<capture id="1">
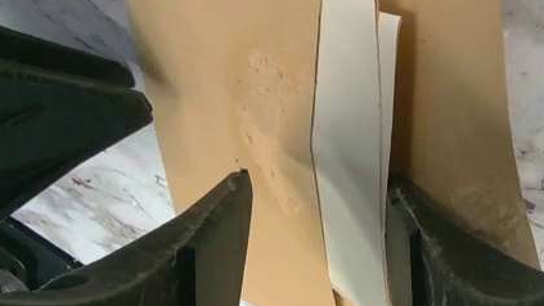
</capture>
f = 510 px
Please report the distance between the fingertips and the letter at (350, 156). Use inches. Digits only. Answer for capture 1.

0.6

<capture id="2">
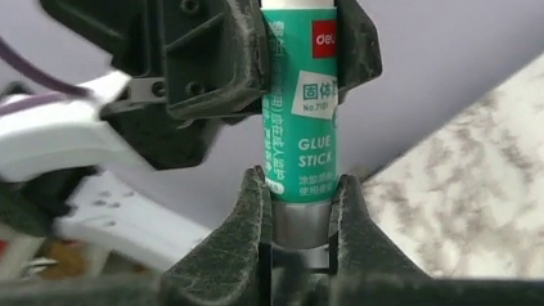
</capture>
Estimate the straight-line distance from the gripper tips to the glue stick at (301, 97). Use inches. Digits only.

1.6

